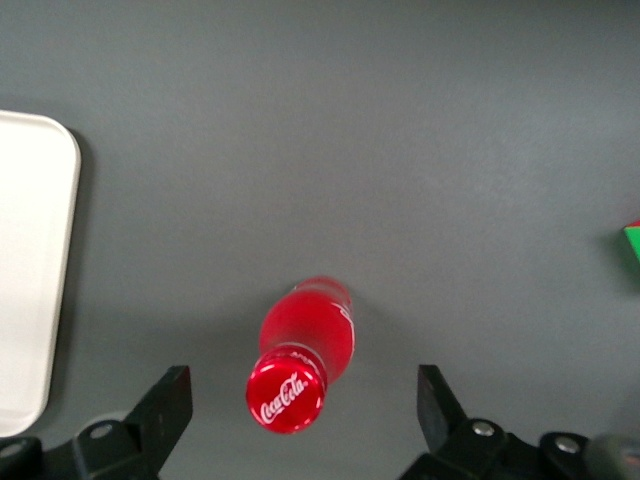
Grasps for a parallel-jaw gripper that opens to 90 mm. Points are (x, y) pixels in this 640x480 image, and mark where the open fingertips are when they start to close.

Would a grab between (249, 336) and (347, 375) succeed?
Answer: Yes

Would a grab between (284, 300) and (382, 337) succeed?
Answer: No

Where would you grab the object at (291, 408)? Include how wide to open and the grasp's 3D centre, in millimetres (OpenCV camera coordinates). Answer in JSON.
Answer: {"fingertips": [[237, 349], [351, 385]], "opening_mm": 51, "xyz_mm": [-13, 54, 163]}

